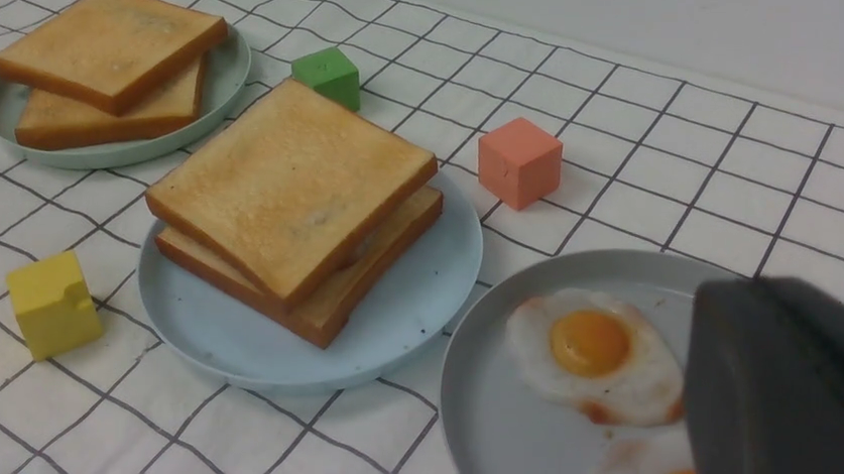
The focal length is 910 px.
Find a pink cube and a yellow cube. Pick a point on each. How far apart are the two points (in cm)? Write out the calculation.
Pink cube: at (520, 152), depth ≈ 53.2 cm
Yellow cube: at (54, 311), depth ≈ 45.8 cm
Offset across the image ≈ 25.5 cm
Depth offset = 53.2 - 45.8 = 7.4 cm
Total distance = √(offset across the image² + depth offset²) = √(25.5² + 7.4²) = 26.6 cm
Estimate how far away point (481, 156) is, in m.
0.550
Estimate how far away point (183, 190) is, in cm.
50.3
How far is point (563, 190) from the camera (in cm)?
55.5
